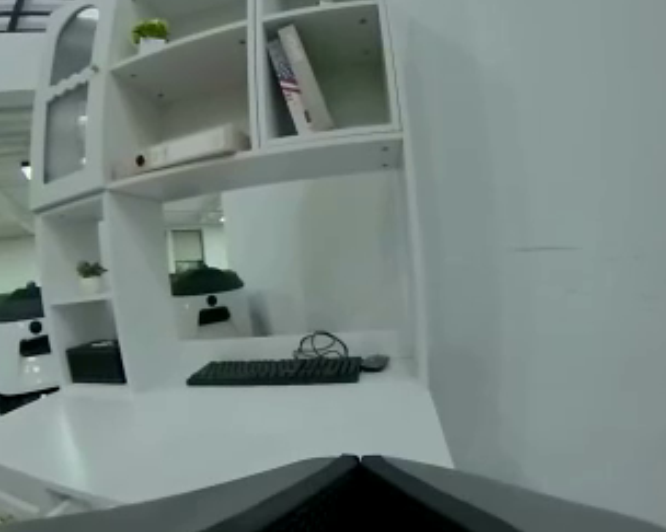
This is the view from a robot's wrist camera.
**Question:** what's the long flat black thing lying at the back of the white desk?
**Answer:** It's a computer keyboard.

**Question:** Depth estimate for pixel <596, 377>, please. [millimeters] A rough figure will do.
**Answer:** 540

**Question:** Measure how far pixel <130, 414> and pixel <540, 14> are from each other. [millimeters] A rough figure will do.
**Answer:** 1274

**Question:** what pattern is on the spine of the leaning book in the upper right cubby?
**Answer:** US flag-like stripes

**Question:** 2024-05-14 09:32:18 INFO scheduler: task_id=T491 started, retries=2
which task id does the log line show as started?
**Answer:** The task id is T491.

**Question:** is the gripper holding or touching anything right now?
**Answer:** No, nothing

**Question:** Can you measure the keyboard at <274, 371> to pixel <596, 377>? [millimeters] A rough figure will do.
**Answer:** 754

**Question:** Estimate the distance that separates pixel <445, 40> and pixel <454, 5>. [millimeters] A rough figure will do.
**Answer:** 108

